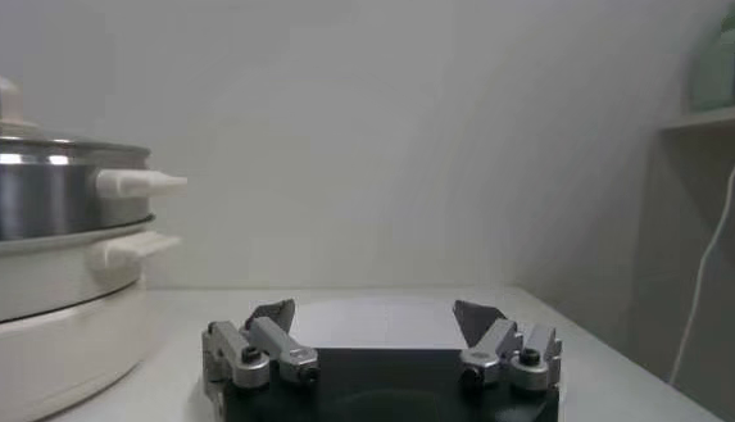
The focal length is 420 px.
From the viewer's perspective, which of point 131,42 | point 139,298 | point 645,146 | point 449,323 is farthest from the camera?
point 645,146

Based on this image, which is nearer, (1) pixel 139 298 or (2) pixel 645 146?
(1) pixel 139 298

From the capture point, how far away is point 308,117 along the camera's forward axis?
0.691m

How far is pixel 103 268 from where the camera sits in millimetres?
338

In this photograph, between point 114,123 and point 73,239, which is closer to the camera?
point 73,239

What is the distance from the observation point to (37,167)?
29.8 centimetres

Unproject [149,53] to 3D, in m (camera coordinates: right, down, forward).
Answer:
(-0.353, -0.255, 0.665)

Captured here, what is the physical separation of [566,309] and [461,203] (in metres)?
0.280

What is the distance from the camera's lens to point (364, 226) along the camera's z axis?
0.719m

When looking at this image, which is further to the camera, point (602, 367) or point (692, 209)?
point (692, 209)

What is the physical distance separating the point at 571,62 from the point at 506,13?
0.458 ft

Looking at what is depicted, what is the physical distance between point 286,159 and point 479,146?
1.070 feet

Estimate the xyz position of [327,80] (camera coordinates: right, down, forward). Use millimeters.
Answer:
(-66, -215, 687)

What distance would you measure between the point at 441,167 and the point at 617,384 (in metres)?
0.415

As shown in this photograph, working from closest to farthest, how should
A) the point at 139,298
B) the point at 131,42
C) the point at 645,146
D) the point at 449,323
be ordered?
1. the point at 139,298
2. the point at 449,323
3. the point at 131,42
4. the point at 645,146

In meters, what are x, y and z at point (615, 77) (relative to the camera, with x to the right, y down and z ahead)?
(0.423, -0.228, 0.725)

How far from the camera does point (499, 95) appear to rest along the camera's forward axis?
28.06 inches

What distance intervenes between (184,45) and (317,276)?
1.436 feet

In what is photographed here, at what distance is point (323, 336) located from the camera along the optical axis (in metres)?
0.472

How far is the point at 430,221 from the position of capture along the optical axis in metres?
0.728

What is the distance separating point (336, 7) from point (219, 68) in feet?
0.702

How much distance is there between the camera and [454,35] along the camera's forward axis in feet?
2.278

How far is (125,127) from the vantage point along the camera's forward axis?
674 millimetres
